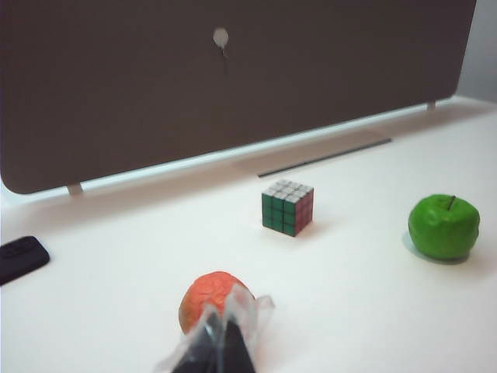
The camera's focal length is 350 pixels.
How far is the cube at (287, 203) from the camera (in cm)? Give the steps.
Real size: about 7.7 cm
Edge pixels: (280, 231), (293, 181)
Apparent size = sqrt((293 - 280)^2 + (231 - 181)^2) = 52 px
Depth = focal length * real size / apparent size = 350 * 7.7 / 52 = 51.8 cm
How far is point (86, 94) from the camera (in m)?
0.589
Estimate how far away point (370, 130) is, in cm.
92.2
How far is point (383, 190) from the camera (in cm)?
62.3
